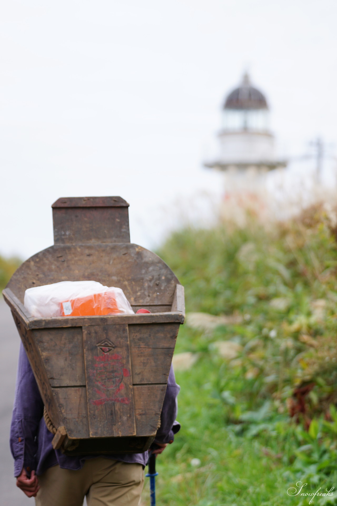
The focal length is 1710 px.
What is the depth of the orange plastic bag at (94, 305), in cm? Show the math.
Endpoints: (60, 308), (116, 302)
True span ≈ 20.4 cm
Span in pixels = √((116 - 60)² + (308 - 302)²) = 56 px
Depth = focal length · true span / span in pixels = 1710 · 20.4 / 56 = 622.9 cm
